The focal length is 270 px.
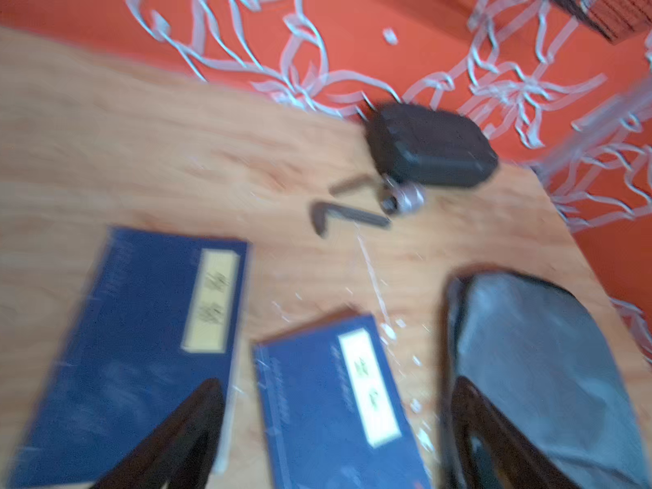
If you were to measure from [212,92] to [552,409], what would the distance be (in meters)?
0.620

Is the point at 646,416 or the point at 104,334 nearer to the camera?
the point at 104,334

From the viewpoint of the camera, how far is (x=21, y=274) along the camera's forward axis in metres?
0.242

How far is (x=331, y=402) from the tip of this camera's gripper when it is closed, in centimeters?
19.1

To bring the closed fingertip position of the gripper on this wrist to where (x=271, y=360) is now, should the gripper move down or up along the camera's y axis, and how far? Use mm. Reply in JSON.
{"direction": "down", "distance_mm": 55}

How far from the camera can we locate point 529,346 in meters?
0.375

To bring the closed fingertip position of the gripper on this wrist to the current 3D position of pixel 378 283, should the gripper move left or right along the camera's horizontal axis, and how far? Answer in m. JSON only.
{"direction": "right", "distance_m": 0.069}

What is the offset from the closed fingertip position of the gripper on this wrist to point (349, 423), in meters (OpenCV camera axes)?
(0.020, 0.107, 0.164)

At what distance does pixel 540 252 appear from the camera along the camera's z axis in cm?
52.8

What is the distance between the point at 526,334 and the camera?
1.251ft

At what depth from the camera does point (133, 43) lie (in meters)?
0.394

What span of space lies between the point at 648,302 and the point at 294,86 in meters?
0.824

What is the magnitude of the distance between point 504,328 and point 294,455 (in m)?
0.313

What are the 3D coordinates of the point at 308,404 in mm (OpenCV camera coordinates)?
(-16, 137, 257)

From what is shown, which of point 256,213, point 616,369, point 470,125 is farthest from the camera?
point 470,125

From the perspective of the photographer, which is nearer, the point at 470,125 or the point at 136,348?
the point at 136,348

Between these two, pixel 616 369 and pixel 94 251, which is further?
pixel 616 369

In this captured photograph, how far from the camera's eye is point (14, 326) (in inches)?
8.89

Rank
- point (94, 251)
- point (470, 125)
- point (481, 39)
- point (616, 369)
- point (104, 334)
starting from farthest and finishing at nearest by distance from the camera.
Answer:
point (470, 125)
point (481, 39)
point (616, 369)
point (94, 251)
point (104, 334)

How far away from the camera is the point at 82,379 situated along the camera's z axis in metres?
0.218

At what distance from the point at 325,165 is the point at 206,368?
306 mm

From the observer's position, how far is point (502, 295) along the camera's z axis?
394 millimetres

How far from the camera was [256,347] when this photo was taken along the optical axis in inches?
10.67

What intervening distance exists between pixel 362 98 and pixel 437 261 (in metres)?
0.314

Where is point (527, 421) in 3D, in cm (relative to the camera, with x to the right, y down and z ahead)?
(23.7, 19.4, 32.2)

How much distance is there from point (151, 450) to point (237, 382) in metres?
0.211

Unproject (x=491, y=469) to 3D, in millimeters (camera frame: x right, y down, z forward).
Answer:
(46, 58, 76)
